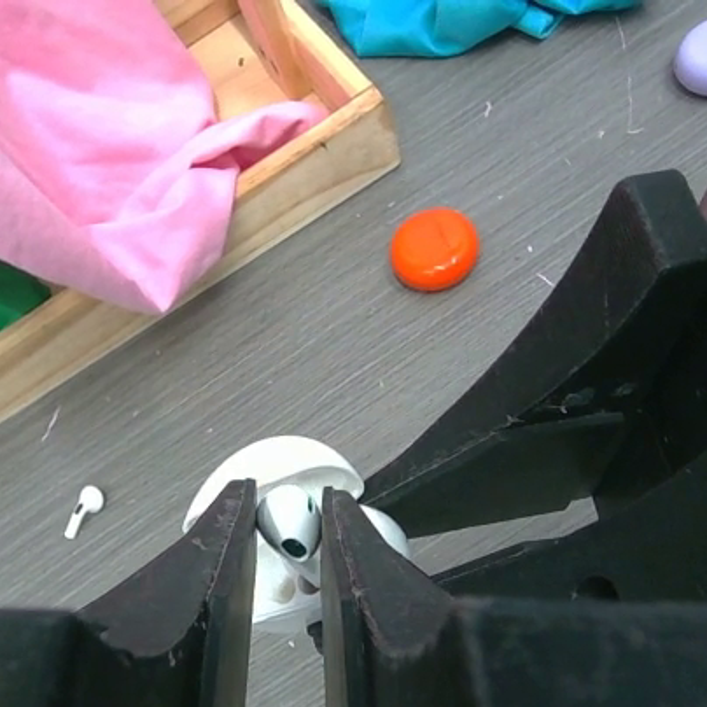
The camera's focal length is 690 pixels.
Can you tell me the distance from the gripper's fingers to the white earbud at column 287, row 517 (cm)?
Answer:
0.5 centimetres
